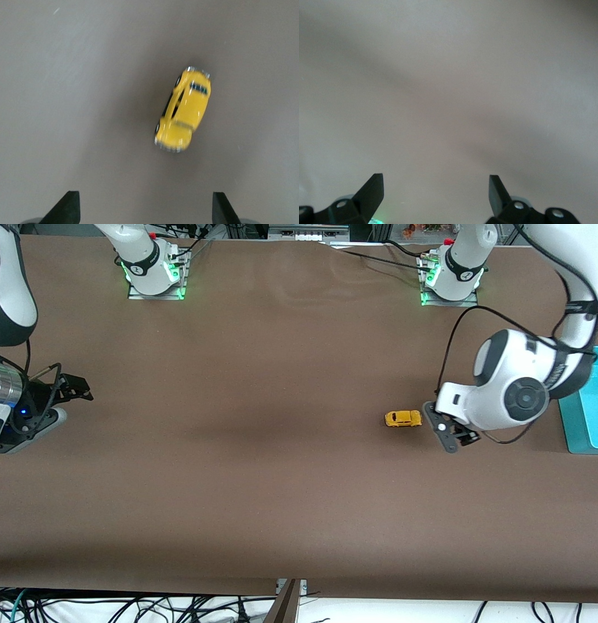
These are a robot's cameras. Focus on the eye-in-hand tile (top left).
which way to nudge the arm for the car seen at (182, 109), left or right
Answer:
right
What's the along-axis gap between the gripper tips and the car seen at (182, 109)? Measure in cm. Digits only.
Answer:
11.0
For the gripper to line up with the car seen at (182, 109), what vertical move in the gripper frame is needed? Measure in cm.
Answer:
up: 5.6
